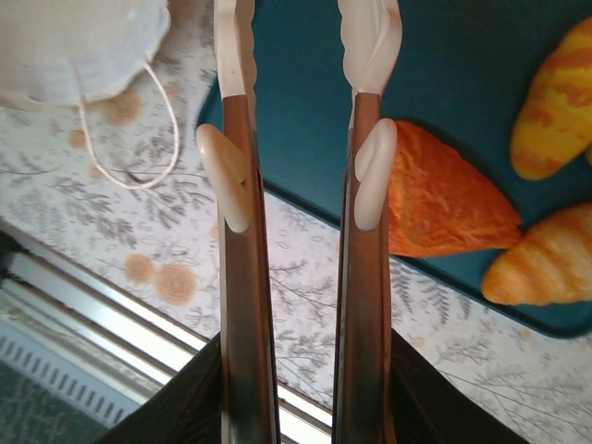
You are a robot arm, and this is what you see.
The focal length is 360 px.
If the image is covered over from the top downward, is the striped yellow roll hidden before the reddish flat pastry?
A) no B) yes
B
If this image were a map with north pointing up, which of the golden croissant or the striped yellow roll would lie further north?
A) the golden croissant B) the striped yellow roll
B
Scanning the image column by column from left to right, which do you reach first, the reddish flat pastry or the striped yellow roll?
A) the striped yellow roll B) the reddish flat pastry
B
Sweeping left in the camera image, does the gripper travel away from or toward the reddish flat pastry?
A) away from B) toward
A
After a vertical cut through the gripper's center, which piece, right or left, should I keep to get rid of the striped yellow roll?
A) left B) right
A
